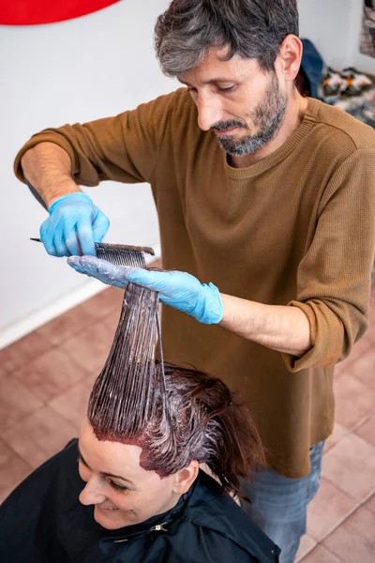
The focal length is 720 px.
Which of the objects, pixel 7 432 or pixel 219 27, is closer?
pixel 219 27

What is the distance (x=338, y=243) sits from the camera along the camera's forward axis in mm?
1445

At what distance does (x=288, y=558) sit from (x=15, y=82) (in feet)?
6.59

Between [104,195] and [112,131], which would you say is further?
[104,195]

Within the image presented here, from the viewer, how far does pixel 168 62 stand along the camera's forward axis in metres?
1.41

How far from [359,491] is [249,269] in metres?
1.38

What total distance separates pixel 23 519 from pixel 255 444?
0.65m

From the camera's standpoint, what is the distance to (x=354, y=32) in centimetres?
398

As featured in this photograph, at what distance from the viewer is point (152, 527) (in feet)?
5.54

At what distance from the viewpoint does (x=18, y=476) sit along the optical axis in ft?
9.05

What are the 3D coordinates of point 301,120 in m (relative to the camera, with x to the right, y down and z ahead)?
(0.25, -0.35, 1.57)

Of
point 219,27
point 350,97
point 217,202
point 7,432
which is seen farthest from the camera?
point 350,97

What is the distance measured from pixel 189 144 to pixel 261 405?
0.68m

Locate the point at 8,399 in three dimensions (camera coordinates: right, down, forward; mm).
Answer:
(-765, 504, 3082)

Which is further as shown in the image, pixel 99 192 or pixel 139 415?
pixel 99 192

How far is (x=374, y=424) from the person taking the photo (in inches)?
115

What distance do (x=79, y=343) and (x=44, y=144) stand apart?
166 cm

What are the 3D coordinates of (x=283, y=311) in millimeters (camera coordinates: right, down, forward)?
(190, 60, 1425)

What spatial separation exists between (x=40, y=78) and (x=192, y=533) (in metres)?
1.96

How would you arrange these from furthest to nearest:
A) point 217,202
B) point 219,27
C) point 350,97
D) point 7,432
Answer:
point 350,97
point 7,432
point 217,202
point 219,27

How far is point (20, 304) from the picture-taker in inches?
133

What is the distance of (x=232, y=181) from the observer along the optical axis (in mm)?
1617

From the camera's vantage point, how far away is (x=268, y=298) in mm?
1690
